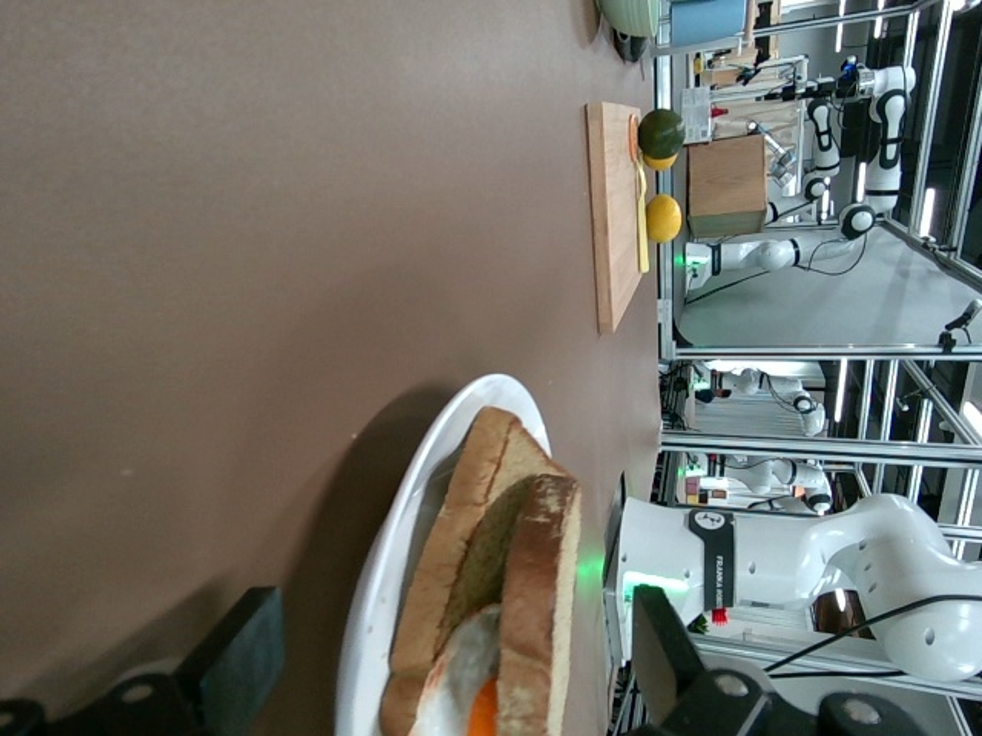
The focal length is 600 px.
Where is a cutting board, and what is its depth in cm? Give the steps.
Position in the image: (608, 121)
Edge pixels: (613, 105), (613, 330)
Size in pixels = 330 - 105 = 225 px
True size ~ 24.6 cm
Distance = focal length * true size / size in pixels = 600 * 24.6 / 225 = 65.6 cm
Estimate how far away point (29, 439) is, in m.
0.108
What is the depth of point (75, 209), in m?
0.116
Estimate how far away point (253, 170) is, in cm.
16.1
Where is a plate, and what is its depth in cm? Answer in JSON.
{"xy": [359, 650], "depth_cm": 17.8}
